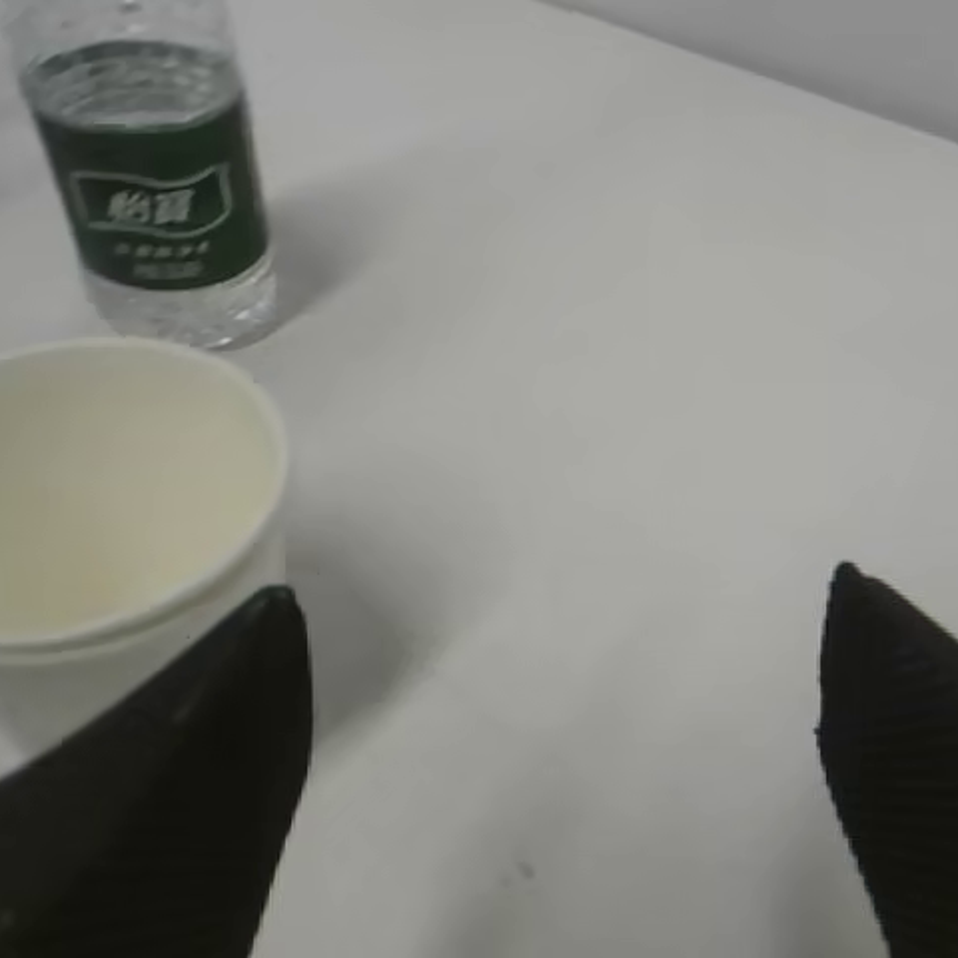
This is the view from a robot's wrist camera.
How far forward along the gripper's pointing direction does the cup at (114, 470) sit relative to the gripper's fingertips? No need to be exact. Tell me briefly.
Something like 11 centimeters.

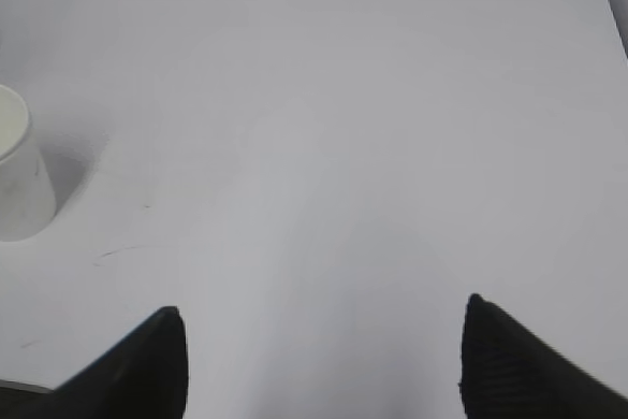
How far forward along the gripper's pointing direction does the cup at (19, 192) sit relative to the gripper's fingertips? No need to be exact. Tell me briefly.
Something like 22 centimeters.

